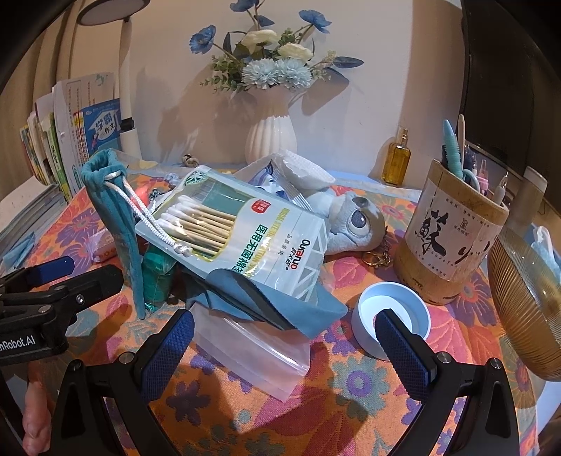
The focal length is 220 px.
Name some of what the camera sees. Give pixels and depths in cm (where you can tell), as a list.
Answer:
- bamboo pen holder [452,235]: 14.0 cm
- folded blue cloth [298,308]: 11.4 cm
- clear zip bag [252,347]
- cotton swab pack [238,231]: 15.0 cm
- white lid [373,305]: 17.3 cm
- grey plush toy [353,221]: 20.6 cm

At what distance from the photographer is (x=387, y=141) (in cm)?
40.0

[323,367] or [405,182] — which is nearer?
[323,367]

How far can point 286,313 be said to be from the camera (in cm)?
11.2

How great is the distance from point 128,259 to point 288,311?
11.5 centimetres

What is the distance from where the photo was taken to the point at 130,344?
13.0 centimetres

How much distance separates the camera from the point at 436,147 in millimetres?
379

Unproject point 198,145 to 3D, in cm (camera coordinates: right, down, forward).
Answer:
(-20.0, -24.4, 44.4)

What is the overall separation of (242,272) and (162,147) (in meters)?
0.50

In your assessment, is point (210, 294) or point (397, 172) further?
point (397, 172)

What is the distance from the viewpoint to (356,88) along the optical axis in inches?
13.16

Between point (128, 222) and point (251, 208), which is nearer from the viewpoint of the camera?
point (128, 222)

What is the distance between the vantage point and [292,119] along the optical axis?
0.40 metres

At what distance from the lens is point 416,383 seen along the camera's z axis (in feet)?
0.19

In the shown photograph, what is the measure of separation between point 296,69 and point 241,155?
0.25 metres

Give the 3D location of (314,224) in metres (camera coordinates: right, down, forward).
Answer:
(0.026, -0.019, 0.173)

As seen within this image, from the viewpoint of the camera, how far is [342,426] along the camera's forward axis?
0.10m

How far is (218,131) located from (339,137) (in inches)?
10.61
